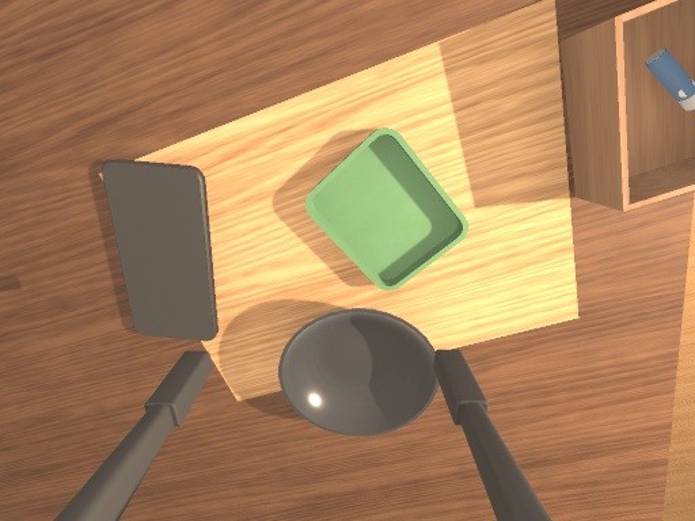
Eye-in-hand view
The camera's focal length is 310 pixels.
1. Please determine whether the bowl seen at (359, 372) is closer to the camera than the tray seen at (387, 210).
No.
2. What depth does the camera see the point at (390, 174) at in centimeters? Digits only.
22.8
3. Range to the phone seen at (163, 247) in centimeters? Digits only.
24.9
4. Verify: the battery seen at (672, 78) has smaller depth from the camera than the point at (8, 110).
Yes.
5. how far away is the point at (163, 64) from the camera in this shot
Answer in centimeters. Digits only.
20.8
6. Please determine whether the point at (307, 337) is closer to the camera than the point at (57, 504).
Yes.
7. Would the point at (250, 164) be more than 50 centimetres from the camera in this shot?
No.
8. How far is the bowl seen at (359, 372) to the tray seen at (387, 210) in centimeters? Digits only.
15.5
